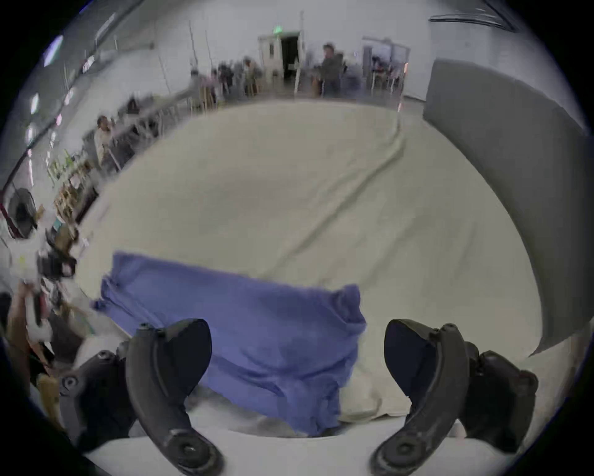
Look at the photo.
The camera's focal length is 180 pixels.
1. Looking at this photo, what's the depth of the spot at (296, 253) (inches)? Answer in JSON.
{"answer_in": 11.8}
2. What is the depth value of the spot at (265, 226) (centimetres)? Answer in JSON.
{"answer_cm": 34.0}
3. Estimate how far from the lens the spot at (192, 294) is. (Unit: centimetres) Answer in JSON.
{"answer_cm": 25.9}
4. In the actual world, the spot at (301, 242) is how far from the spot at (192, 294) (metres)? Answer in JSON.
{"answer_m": 0.214}
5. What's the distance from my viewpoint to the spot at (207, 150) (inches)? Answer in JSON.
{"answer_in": 23.7}
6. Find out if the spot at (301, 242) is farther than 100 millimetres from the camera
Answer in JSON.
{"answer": true}
